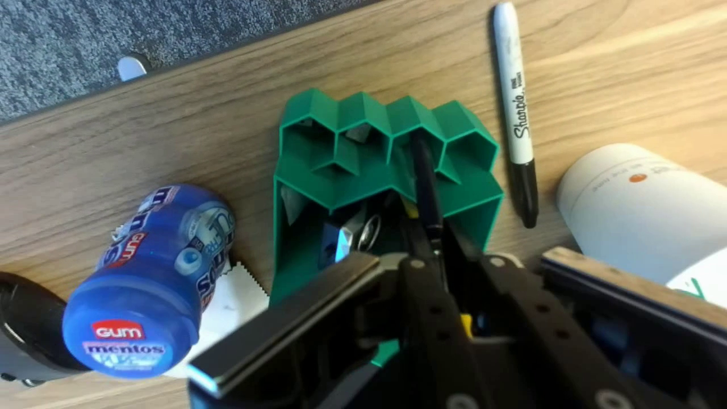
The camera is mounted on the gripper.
Input: What's the distance to the dark pen @ (427, 182) from the camera position? Report lengths in cm. A rough figure will do.
Output: about 17 cm
Input: Find the depth of the Sharpie marker @ (515, 102). Report lengths in cm. A rough figure will do.
Output: about 22 cm
Input: From this vantage point, how far off is the point at (161, 309)? Report lengths in cm. A rough figure will do.
Output: about 17 cm
